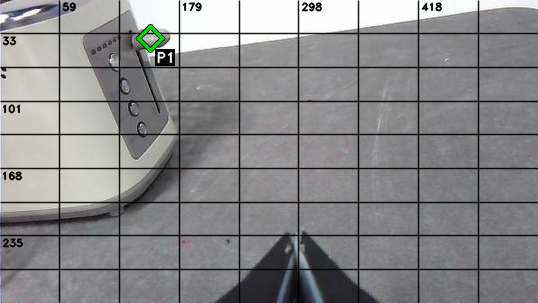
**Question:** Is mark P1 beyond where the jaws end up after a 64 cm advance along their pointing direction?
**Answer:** No

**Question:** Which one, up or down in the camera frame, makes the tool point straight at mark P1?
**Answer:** In the gripper's camera frame, the direction toward mark P1 is up.

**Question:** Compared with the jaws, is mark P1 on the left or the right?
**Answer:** The side of the gripper that mark P1 is on is the left.

